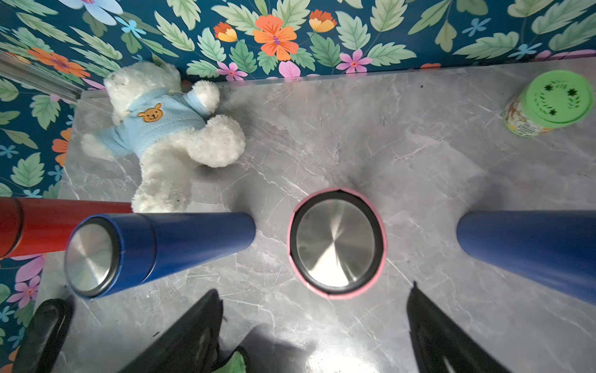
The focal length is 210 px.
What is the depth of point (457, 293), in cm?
29.9
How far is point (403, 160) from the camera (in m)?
0.341
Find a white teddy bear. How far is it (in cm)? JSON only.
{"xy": [160, 129], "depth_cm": 33.9}
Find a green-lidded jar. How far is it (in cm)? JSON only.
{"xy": [554, 100], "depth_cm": 26.4}
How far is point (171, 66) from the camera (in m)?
0.407
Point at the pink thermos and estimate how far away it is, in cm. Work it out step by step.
Position in the image: (337, 242)
Edges: (287, 244), (386, 244)
Span in pixels = 386 − 287 = 99 px
Real span ≈ 6.2 cm
Depth = focal length × real span / span in pixels = 210 × 6.2 / 99 = 13.2 cm
